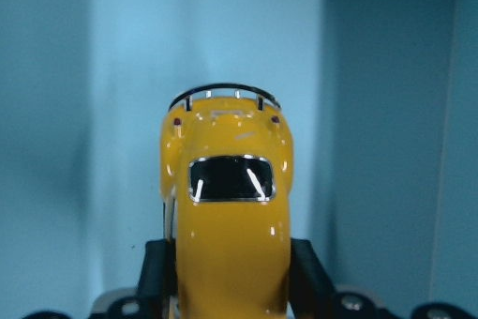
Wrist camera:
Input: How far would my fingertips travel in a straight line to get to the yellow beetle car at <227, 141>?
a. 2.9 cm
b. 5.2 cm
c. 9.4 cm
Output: b
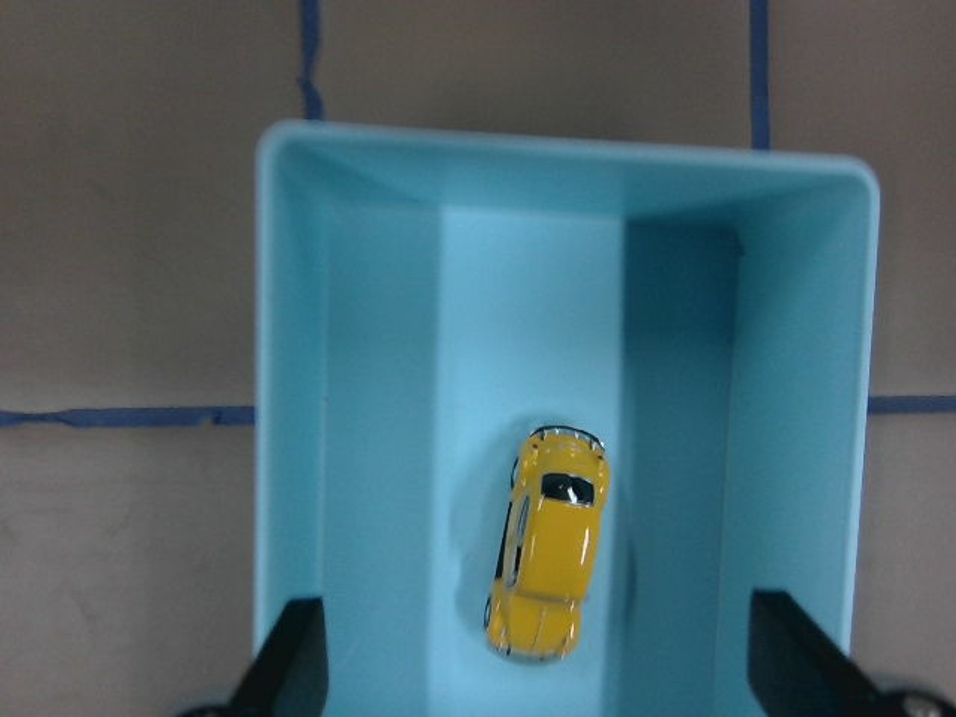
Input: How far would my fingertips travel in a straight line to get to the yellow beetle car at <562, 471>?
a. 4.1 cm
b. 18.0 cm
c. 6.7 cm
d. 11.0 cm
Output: b
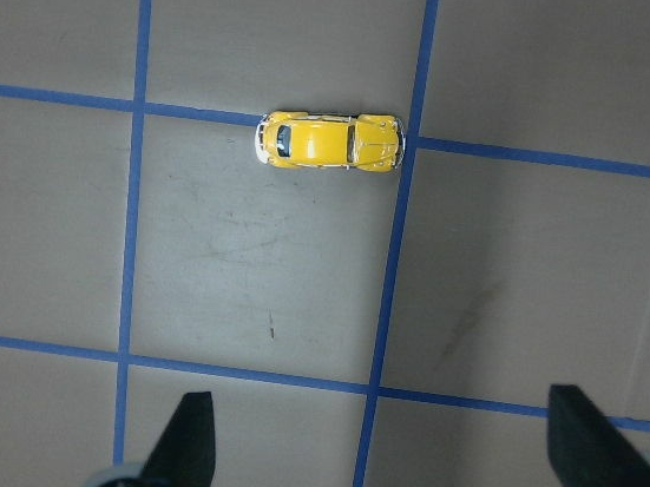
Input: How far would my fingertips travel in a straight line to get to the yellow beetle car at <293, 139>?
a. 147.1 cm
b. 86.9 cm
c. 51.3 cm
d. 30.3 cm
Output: d
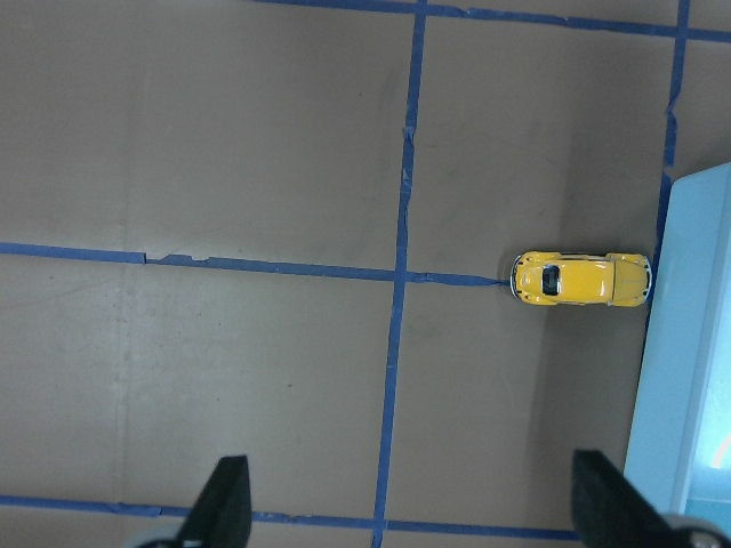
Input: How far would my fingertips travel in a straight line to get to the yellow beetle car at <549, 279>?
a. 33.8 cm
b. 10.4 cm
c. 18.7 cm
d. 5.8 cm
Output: a
